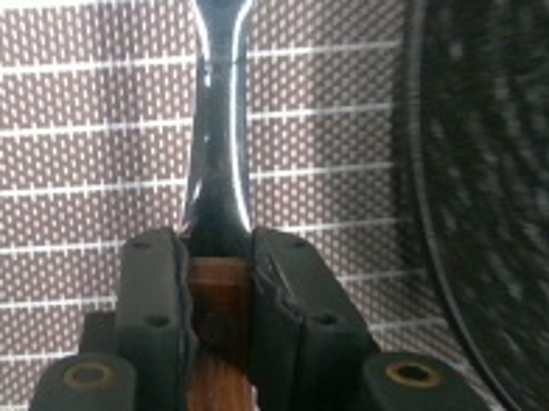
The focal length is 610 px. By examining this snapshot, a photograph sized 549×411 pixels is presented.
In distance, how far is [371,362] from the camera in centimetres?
7.5

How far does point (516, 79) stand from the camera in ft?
0.425

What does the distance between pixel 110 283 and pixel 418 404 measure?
8.4 centimetres

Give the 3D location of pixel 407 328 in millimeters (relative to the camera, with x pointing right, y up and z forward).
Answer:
(31, -30, 153)

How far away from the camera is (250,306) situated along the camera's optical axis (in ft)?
0.304

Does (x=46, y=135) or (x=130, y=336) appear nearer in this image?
(x=130, y=336)

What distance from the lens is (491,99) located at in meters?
0.127

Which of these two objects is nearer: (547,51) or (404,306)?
(547,51)

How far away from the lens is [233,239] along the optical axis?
10.5 centimetres

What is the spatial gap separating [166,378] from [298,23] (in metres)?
0.086

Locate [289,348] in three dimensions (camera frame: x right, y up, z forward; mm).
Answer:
(2, -18, 78)

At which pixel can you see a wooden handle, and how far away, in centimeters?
(211, 409), 9.0 centimeters

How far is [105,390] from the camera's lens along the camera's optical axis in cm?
6.5

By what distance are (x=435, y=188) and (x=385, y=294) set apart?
3.7 cm

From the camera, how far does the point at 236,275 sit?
0.094 metres

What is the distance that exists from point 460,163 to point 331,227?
3.1cm

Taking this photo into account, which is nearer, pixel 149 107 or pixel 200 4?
pixel 200 4

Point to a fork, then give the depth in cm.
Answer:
(219, 143), 10.0 cm

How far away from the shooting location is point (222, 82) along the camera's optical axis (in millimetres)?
98
